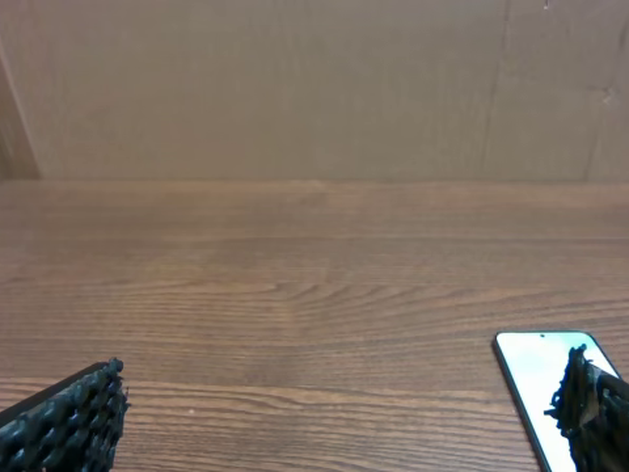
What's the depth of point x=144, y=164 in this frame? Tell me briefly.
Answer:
The distance between the lens and point x=144, y=164 is 25.6 inches.
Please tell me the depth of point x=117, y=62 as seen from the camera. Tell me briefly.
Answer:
From the viewpoint of this photo, point x=117, y=62 is 22.9 inches away.
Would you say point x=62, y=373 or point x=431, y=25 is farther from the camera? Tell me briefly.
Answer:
Of the two, point x=62, y=373 and point x=431, y=25, the farther is point x=431, y=25.
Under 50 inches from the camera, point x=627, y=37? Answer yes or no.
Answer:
Yes
